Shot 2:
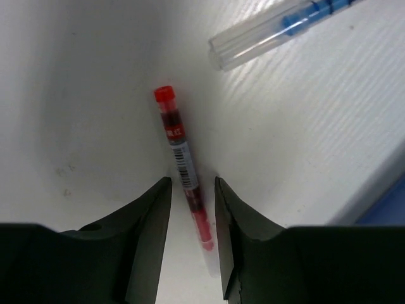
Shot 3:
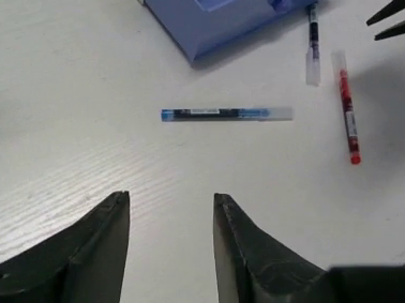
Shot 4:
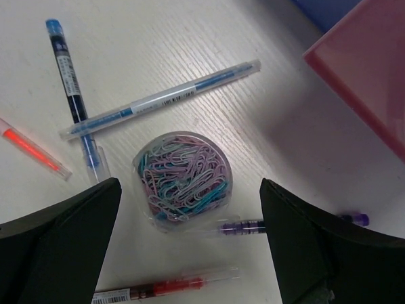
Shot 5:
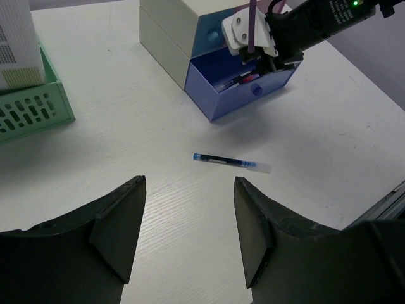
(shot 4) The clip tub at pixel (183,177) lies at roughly 153 mm from the camera.
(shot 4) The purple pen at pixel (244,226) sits 199 mm from the camera.
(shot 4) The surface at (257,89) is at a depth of 203 mm.
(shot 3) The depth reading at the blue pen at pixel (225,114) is 427 mm.
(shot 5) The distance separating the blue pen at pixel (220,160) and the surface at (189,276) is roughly 192 mm.
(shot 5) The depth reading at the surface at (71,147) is 398 mm.
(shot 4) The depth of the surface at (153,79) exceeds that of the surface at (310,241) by 117 mm.
